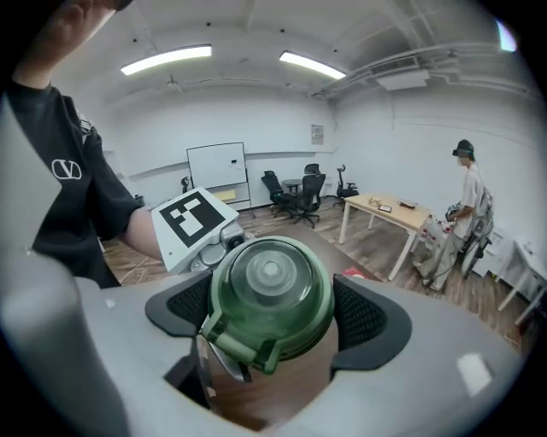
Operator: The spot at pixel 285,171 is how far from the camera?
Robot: 3.41 m
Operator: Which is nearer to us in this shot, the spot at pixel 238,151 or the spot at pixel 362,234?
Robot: The spot at pixel 362,234
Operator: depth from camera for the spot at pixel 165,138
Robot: 2.08 m
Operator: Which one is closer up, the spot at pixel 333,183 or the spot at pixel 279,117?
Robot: The spot at pixel 279,117
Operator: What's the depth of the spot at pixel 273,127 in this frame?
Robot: 2.83 m
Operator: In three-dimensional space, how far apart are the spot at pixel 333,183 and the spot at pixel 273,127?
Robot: 2.57 m
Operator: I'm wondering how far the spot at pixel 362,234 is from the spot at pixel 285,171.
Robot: 2.41 m
